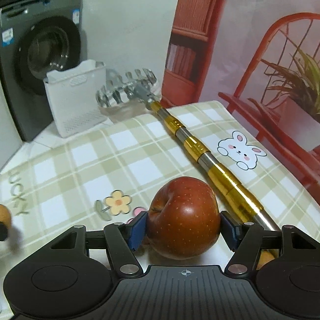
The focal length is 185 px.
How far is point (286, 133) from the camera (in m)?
0.421
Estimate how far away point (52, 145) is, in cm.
83.9
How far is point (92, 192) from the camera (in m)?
0.196
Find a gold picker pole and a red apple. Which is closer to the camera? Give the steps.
Gold picker pole: pixel (192, 145), depth ~ 25.2 cm
Red apple: pixel (183, 216), depth ~ 10.7 cm
Comparison: 10.7 < 25.2
Answer: red apple
